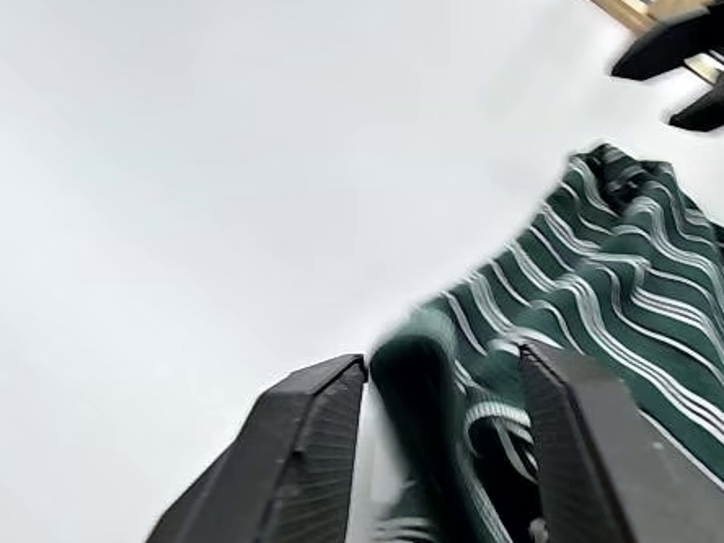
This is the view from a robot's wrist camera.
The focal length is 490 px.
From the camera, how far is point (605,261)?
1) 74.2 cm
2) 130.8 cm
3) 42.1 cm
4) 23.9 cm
4)

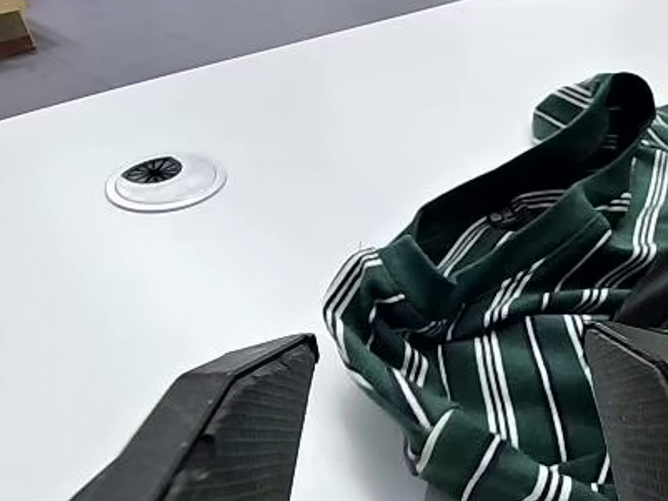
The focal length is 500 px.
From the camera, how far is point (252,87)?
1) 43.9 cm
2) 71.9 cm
1)

